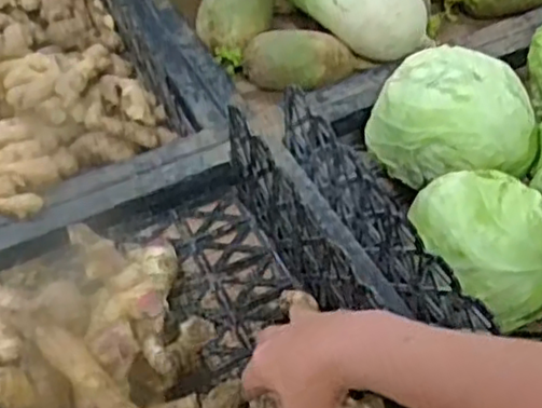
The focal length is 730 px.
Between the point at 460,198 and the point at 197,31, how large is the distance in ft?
1.417

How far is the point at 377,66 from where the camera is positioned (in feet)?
2.719

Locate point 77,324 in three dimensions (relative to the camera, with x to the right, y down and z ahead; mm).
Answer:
(-157, 97, 602)

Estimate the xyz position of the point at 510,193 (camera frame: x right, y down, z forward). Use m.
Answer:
(0.189, -0.008, 0.566)

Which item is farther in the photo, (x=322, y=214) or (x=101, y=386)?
(x=322, y=214)

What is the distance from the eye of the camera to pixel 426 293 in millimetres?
572

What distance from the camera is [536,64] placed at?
0.760 metres

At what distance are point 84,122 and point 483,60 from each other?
41.0 cm

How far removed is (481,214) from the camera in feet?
1.824

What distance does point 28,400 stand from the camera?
0.530m

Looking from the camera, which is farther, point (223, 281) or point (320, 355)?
point (223, 281)

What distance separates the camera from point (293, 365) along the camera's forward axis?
463mm

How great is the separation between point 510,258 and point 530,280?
2.2cm

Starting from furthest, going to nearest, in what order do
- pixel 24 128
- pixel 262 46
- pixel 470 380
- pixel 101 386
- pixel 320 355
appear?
pixel 262 46 → pixel 24 128 → pixel 101 386 → pixel 320 355 → pixel 470 380

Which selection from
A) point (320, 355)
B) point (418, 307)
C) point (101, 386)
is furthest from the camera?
point (418, 307)

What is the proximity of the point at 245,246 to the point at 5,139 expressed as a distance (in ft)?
0.847

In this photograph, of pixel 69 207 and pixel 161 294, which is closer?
pixel 161 294

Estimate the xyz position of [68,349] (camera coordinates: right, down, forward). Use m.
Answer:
(-0.147, 0.105, 0.539)

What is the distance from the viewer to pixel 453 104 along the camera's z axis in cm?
64.7

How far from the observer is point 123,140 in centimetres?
75.6

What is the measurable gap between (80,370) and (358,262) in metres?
0.252

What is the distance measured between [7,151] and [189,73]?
0.223 meters

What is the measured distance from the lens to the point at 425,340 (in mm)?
411
